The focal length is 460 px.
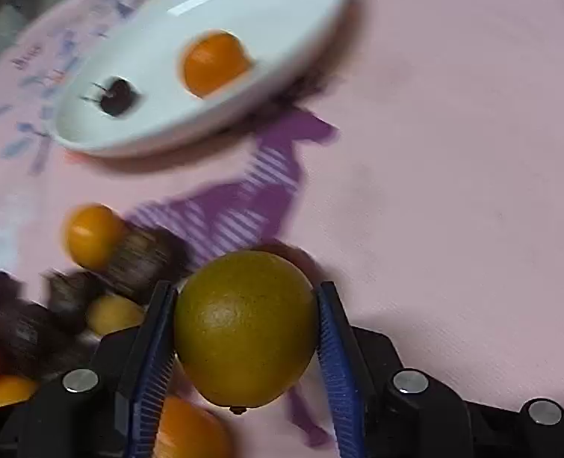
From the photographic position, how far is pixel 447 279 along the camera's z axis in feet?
0.529

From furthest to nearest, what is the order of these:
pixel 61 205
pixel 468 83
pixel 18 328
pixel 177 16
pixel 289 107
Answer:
pixel 177 16
pixel 61 205
pixel 289 107
pixel 468 83
pixel 18 328

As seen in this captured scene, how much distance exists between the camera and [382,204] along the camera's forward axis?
195mm

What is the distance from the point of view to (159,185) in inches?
10.51

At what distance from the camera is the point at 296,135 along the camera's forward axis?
245 mm

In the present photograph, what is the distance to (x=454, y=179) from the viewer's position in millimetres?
185

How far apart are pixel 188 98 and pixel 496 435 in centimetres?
28.8

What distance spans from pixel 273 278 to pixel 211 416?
0.072 m

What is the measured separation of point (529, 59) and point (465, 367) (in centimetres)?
15.9

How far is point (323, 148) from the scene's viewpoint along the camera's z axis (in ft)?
0.755

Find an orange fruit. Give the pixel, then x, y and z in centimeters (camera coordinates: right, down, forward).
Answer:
(184, 454), at (-3.0, 7.3, 13.3)

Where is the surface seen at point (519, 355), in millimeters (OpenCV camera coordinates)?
(78, 43, 133)

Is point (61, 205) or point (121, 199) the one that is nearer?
point (121, 199)

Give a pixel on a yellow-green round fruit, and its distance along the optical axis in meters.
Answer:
[244, 327], 0.101 meters

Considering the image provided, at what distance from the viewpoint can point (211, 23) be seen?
37.7 cm

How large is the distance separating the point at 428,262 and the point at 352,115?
10.1cm

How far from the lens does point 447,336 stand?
5.85 inches

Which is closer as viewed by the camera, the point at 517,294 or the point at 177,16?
the point at 517,294

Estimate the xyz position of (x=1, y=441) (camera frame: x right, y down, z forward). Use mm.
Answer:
(-47, 39, 63)
